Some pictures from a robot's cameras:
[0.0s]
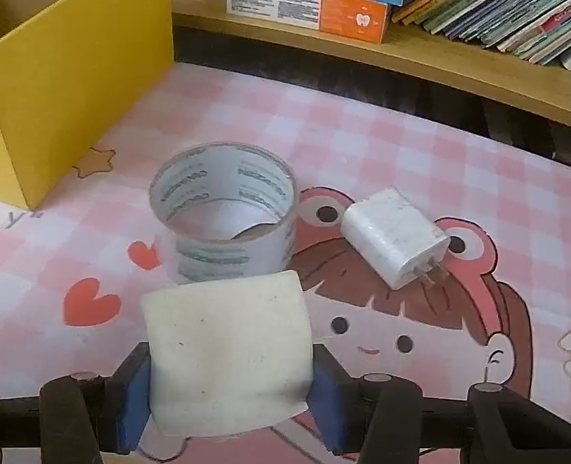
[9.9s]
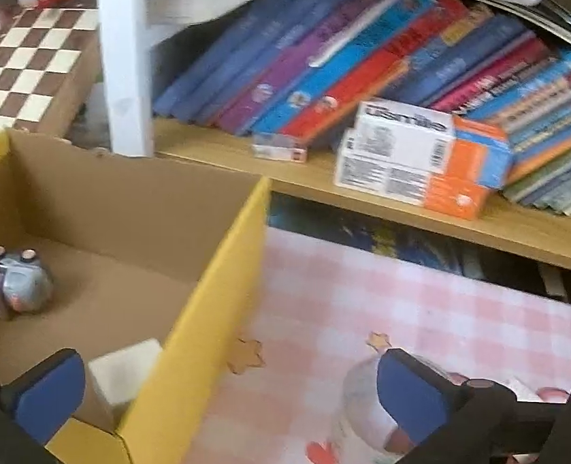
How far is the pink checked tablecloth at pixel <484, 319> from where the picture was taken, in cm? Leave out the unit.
42.2
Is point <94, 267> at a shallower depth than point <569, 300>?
Yes
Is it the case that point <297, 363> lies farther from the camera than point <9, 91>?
No
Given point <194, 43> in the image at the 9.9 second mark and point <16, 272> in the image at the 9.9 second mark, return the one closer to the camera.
point <16, 272> in the image at the 9.9 second mark
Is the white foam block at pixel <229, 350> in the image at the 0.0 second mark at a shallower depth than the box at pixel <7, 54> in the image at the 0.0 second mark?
Yes
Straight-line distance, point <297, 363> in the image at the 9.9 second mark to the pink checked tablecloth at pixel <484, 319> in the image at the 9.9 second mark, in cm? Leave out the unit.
17.7
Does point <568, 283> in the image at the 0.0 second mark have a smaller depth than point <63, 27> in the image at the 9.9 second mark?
Yes
